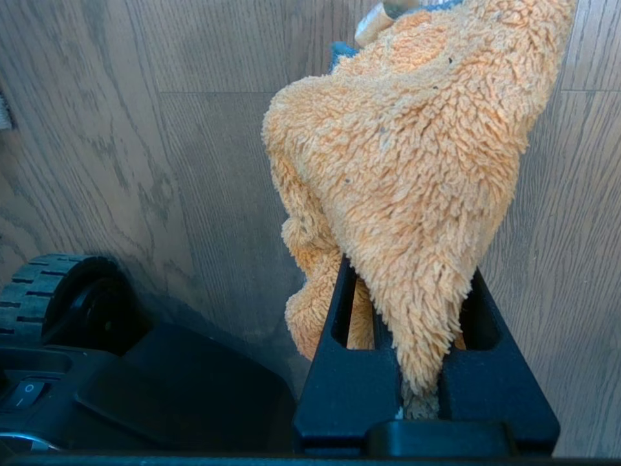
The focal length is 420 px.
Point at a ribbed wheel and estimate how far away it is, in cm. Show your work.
Position in the image: (48, 280)
Edge pixels: (22, 266), (62, 312)
Apparent span = sqrt((62 - 22)^2 + (312 - 266)^2) = 61 px
Physical span ≈ 6.1 cm
Distance from the camera = focal length * physical span / apparent span = 420 * 6.1 / 61 = 42.0 cm
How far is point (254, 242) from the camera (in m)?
0.47
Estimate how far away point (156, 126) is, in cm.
41.7
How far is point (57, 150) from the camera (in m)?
0.43
